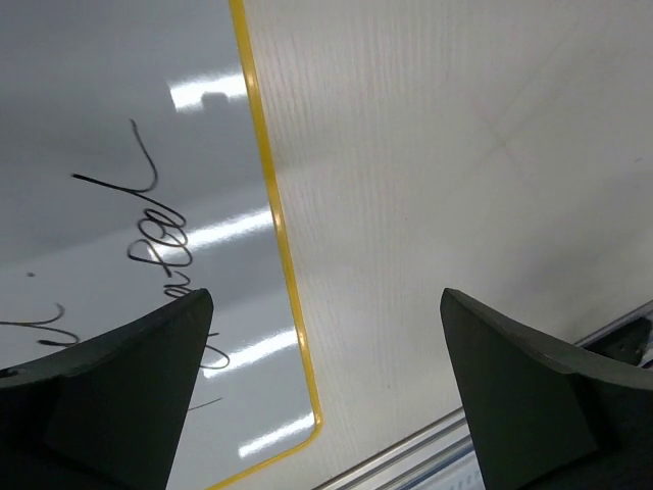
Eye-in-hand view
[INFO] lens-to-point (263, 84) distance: 18 cm
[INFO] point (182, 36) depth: 16 cm
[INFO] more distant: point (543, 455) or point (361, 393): point (361, 393)
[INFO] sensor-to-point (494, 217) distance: 28 cm
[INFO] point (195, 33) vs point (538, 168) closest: point (195, 33)
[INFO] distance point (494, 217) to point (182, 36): 22 cm
